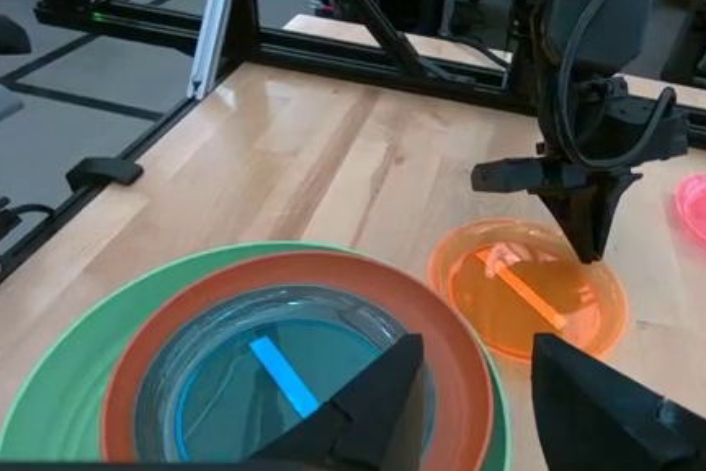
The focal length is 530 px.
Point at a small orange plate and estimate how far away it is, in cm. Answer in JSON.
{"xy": [510, 275], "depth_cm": 43.7}
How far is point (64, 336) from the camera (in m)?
0.289
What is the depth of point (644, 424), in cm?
6.7
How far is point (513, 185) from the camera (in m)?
0.380
